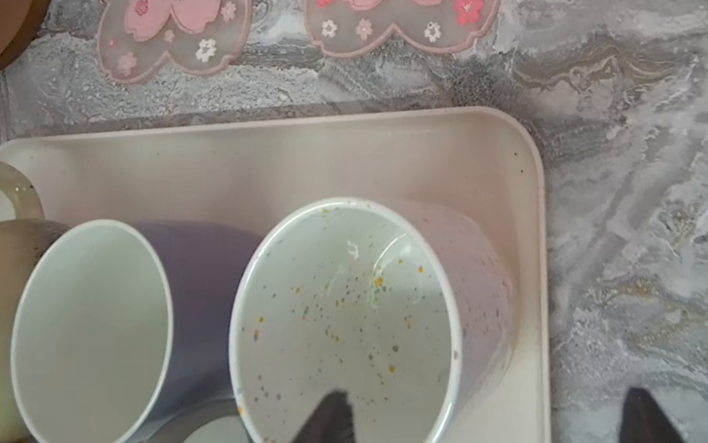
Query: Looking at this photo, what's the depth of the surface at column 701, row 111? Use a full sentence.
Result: The picture puts the surface at column 701, row 111 at a depth of 23.3 cm.
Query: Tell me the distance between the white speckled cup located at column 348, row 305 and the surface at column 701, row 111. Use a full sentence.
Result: As the crow flies, the white speckled cup located at column 348, row 305 to the surface at column 701, row 111 is 18.5 cm.
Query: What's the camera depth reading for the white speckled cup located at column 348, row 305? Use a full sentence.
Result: The distance between the lens and the white speckled cup located at column 348, row 305 is 29.5 cm.
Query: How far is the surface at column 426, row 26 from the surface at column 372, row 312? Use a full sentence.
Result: A string stretched from the surface at column 426, row 26 to the surface at column 372, row 312 would measure 14.0 cm.
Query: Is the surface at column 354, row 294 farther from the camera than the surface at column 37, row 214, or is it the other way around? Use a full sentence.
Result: Between the surface at column 37, row 214 and the surface at column 354, row 294, the one that lies farther from the camera is the surface at column 37, row 214.
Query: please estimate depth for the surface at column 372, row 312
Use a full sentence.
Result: Relative to the camera, the surface at column 372, row 312 sits at a depth of 30.3 cm.
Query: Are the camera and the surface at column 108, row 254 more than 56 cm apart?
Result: No
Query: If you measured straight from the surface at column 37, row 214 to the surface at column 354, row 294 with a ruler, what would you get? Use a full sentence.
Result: A string stretched from the surface at column 37, row 214 to the surface at column 354, row 294 would measure 20.3 cm.
